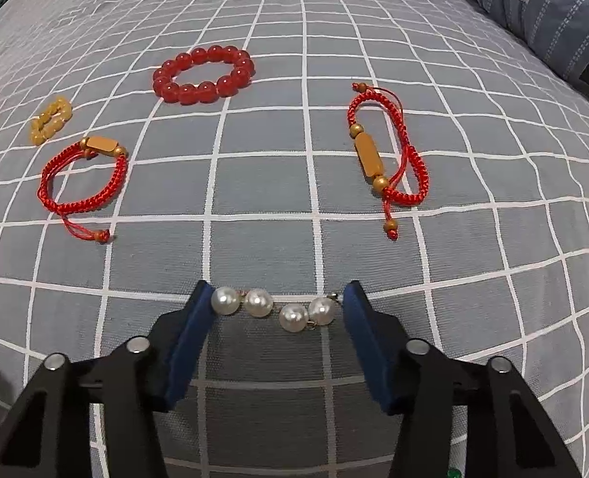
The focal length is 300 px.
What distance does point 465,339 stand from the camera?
4.39 inches

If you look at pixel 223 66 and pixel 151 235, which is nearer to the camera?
pixel 151 235

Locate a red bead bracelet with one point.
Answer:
(204,75)

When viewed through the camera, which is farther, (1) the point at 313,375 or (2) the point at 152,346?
(1) the point at 313,375

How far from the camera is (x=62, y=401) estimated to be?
0.156 feet

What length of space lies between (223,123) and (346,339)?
5.20 inches

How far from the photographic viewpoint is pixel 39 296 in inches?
4.27

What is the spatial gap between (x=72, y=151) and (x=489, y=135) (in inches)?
10.71

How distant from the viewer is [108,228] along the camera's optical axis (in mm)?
126

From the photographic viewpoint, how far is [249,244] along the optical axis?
12.8 cm

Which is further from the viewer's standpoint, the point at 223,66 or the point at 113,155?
the point at 223,66

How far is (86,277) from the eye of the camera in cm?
11.5

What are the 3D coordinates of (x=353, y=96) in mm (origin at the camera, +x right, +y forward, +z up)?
(38, 172, 90)

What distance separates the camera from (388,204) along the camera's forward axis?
5.37 inches

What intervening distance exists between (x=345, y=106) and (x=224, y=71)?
0.309ft

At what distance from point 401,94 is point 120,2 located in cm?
47.5

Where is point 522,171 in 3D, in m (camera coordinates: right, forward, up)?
(0.146, 0.145, 0.039)

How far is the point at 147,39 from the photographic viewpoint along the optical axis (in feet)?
0.73
